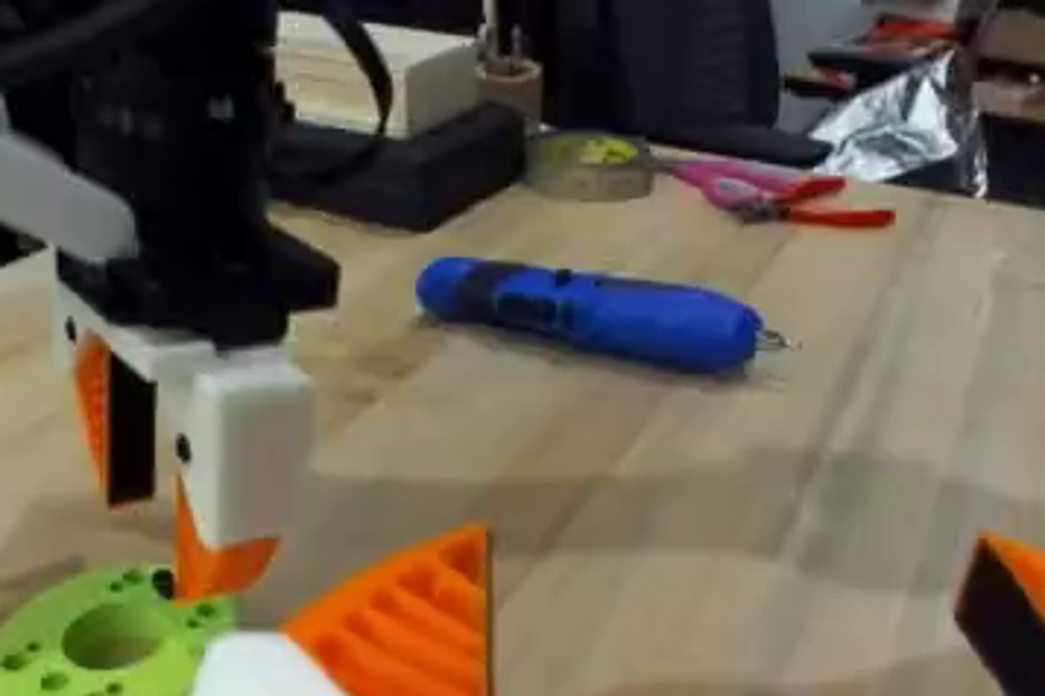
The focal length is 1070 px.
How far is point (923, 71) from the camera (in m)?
1.541
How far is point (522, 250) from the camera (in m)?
0.768
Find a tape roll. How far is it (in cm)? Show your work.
Pixel: (589, 165)
Opposite edges: (528, 166), (651, 166)
Size in pixels = 651 − 528 = 123 px
True size ≈ 10.0 cm
Depth = focal length × true size ÷ size in pixels = 1070 × 10.0 ÷ 123 = 87.0 cm
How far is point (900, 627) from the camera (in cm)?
43.4
